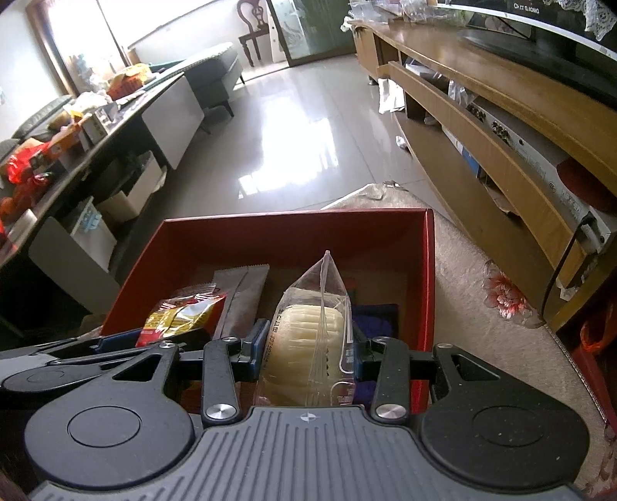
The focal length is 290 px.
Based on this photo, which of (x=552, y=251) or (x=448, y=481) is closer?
(x=448, y=481)

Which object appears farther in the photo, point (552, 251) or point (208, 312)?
point (552, 251)

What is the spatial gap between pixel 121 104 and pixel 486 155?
1513 millimetres

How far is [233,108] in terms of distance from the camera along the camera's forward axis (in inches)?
63.66

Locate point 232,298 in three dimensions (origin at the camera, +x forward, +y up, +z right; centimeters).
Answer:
(26.6, -3.6, -7.2)

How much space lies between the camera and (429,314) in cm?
15.3

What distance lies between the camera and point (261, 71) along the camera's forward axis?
2.26 meters

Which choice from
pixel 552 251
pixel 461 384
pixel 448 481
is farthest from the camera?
pixel 552 251

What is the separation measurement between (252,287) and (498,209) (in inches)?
18.41

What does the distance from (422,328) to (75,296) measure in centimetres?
64.1

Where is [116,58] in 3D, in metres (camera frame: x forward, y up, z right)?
(2.005, 2.205, -2.093)

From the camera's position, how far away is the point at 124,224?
2.523ft

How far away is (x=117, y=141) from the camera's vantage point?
0.77 metres

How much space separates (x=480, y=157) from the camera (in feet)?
1.11

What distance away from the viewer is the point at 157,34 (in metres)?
2.28

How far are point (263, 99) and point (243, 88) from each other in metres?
0.57

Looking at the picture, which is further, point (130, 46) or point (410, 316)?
point (130, 46)

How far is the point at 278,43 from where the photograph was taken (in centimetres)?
221.5

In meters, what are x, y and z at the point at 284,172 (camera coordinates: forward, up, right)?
(0.935, 0.294, -0.081)

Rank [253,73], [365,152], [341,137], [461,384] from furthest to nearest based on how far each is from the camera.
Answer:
1. [253,73]
2. [341,137]
3. [365,152]
4. [461,384]

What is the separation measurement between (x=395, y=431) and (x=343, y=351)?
0.05 m

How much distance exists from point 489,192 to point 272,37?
9.179 feet

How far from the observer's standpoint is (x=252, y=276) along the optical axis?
10.84 inches
